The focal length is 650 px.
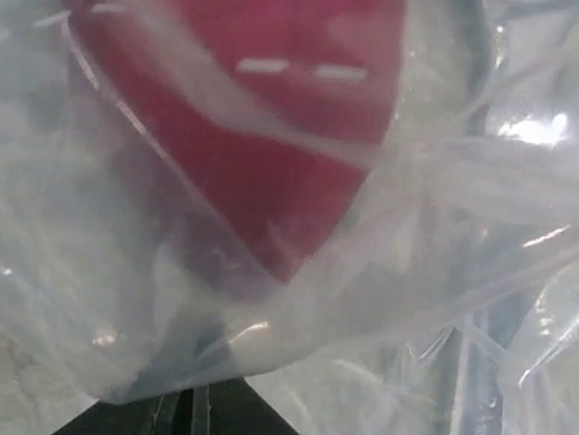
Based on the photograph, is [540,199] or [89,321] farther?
[540,199]

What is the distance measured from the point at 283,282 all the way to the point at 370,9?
72 millimetres

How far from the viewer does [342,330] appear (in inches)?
7.01

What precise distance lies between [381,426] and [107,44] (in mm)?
127

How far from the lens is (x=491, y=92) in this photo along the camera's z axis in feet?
0.575

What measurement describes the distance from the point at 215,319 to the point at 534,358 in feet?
0.306

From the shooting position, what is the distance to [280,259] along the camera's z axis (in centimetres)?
17.4

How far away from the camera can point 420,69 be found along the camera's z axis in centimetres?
17.0

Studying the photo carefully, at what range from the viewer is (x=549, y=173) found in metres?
0.183

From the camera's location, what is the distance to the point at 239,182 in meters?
0.165

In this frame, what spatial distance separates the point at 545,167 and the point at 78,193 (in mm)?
122

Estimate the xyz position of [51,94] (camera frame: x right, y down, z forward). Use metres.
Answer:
(-0.057, -0.029, 0.152)

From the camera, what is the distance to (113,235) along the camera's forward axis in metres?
0.162

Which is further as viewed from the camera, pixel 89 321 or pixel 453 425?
pixel 453 425

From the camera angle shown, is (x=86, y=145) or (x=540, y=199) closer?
(x=86, y=145)

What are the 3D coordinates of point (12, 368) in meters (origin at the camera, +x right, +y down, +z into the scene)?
(-0.070, 0.038, 0.157)

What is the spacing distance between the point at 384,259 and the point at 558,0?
0.076 meters

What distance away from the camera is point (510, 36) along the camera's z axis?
171mm

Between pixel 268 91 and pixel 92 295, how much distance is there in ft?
0.222

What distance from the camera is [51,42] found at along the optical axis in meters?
0.150

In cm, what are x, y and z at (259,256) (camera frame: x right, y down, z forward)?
(-0.8, 1.0, 17.2)
